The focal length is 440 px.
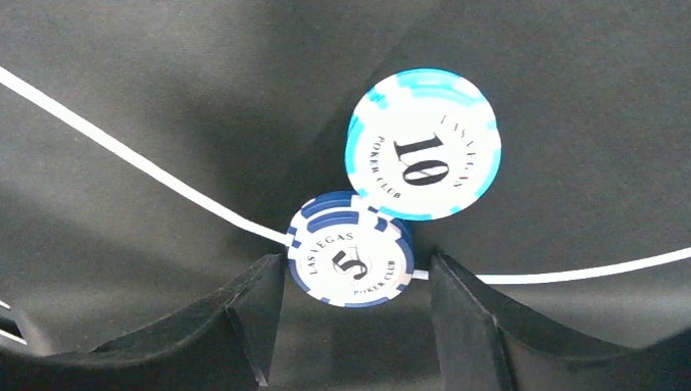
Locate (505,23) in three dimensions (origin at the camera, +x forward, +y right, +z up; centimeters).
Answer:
(10.3, 3.8, 4.0)

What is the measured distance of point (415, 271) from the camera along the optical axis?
0.497 feet

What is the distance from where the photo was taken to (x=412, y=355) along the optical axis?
0.171 m

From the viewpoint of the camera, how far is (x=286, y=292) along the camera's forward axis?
0.532 feet

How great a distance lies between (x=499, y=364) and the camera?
6.9cm

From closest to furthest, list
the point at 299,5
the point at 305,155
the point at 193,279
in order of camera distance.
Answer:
the point at 299,5 → the point at 305,155 → the point at 193,279

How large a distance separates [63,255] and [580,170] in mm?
174

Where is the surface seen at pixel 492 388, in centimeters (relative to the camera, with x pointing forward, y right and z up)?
(7.4, 2.5, -3.3)

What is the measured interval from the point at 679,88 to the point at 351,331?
12.9 centimetres

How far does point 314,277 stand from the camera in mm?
142

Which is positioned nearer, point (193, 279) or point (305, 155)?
point (305, 155)

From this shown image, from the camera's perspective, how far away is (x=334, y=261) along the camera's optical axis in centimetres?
13.9

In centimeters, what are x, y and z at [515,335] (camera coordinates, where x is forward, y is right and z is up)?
(7.6, 3.0, -2.4)

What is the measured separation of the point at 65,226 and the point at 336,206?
0.094 m

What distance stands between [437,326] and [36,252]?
0.142 metres

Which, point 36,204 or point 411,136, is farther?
point 36,204

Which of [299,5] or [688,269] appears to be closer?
[299,5]

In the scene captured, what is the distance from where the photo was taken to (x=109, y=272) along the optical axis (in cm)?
16.2

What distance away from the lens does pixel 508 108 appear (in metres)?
0.115

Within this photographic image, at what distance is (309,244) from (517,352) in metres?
0.080

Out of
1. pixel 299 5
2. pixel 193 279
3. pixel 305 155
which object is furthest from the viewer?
pixel 193 279

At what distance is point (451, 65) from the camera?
0.360ft

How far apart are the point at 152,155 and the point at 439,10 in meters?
0.090
